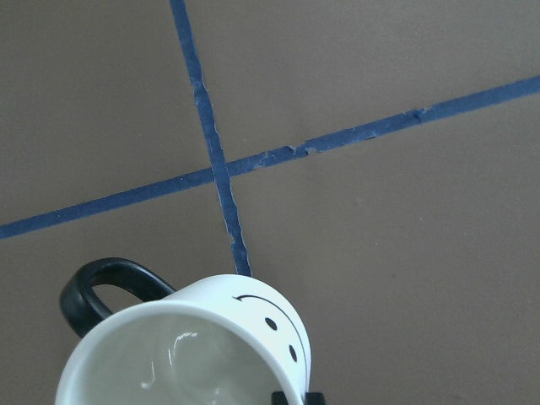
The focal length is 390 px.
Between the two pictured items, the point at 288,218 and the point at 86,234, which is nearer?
the point at 288,218

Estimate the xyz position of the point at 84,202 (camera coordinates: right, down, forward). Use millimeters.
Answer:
(-130, -1, 274)

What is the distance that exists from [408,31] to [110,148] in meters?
0.212

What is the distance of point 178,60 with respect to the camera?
26.9cm

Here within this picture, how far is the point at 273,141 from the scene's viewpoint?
256 mm

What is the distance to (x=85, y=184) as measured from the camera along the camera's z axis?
27.5 cm

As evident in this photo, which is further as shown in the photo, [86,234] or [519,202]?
[86,234]

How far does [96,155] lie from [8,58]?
0.106 meters

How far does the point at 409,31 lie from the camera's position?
24.7 cm

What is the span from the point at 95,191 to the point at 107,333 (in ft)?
0.503

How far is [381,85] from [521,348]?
177mm

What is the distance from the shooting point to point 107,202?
271 millimetres

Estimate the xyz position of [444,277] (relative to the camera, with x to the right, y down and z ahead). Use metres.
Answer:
(0.105, 0.044, 0.236)

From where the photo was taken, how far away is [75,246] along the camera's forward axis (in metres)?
0.273

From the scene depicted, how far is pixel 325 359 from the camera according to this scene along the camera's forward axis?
9.59 inches

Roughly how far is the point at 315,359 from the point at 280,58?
0.195 m

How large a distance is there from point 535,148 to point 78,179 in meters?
0.297

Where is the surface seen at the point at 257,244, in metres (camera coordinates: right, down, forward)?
(-0.008, 0.026, 0.254)

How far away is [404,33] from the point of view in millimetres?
247

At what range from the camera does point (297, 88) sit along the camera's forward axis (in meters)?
0.256

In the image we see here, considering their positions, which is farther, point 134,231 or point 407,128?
point 134,231
